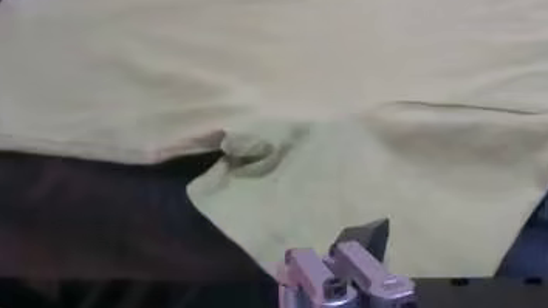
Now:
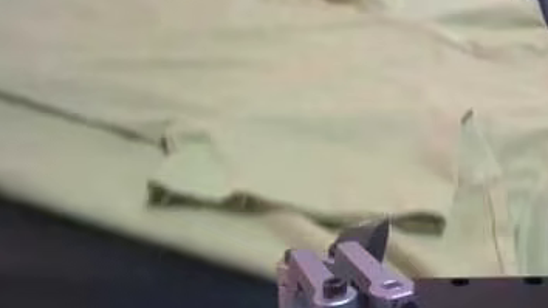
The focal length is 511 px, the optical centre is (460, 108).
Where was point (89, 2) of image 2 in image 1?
out of view
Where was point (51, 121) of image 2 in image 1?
[200, 16]
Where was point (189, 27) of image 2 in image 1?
out of view
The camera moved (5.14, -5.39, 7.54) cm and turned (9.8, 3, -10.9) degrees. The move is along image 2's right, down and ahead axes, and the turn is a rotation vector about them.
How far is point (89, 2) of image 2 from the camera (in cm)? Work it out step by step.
Same point in image 1: out of view, so can't triangulate
Depth by eye ≈ 48.1 cm
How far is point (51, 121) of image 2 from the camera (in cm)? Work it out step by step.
Same point in image 1: (200, 16)
Lens distortion: small
With the camera's turn undone = (200, 16) rotated by (-9.8, -3, 10.9) degrees = (186, 53)
Disparity in x = 186 - 51 = 135 px
Pixels from centre = 186 - 460 = -274 px
Depth = (focal length * move right - pixels from centre * move ahead) / disparity = (511 * 5.14 - (-274) * 7.54) / 135 = (2626.54 - (-2065.96)) / 135 = 4692.5 / 135 = 34.8 cm
